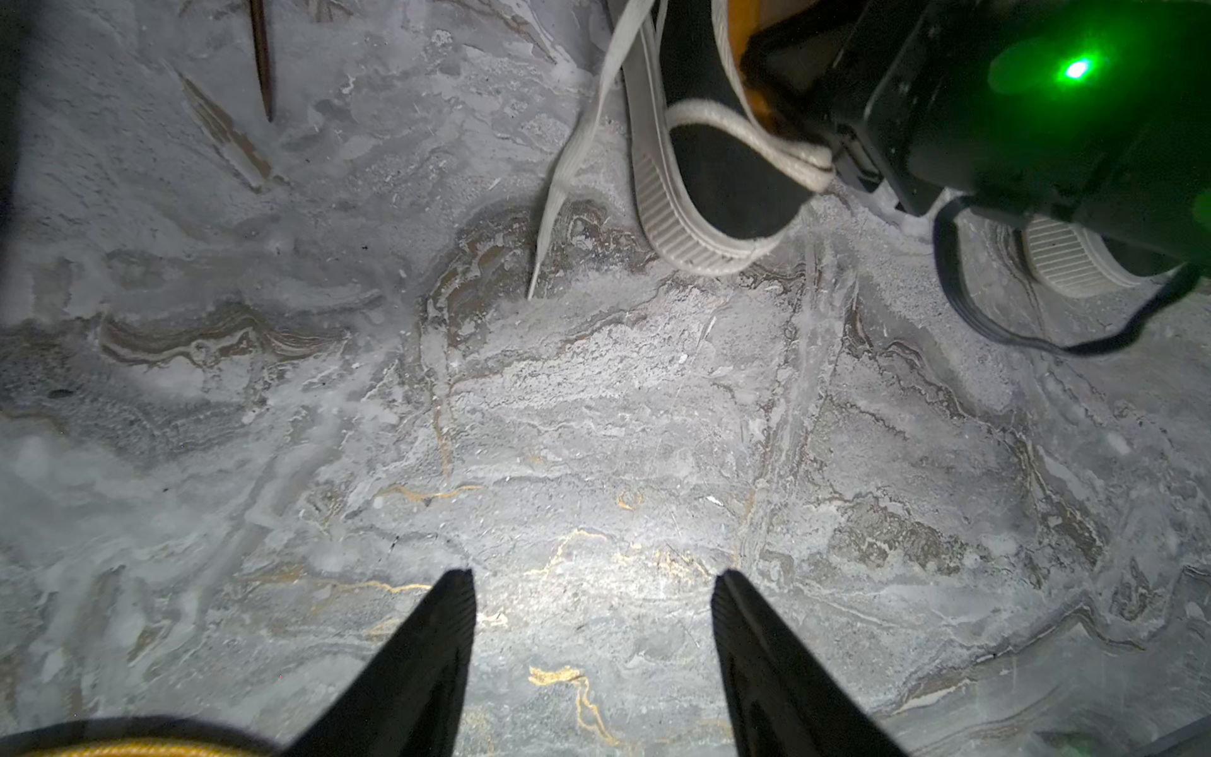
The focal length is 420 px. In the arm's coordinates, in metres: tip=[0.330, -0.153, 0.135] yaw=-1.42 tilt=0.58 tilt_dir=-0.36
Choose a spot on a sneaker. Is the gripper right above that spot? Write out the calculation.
Sneaker: at (725, 180)
Going straight down, the gripper lands at: (522, 474)
Error right in the image ≈ 0.095 m
Error up in the image ≈ 0.136 m
Image right, in the arm's axes = (cos(yaw), sin(yaw)) = (cos(-1.42), sin(-1.42)) = (0.150, -0.989)
Image up, in the arm's axes = (-sin(yaw), cos(yaw)) = (0.989, 0.150)
Move = error right × image right + error up × image up = 0.095 × (0.150, -0.989) + 0.136 × (0.989, 0.150) = (0.149, -0.074) m
Target = tip + move = (0.330, -0.153) + (0.149, -0.074) = (0.479, -0.227) m
Distance to move = √(0.149² + (-0.074)²) = 0.166 m
Lined up (within 0.02 m)? 0.166 ≥ 0.02, so no
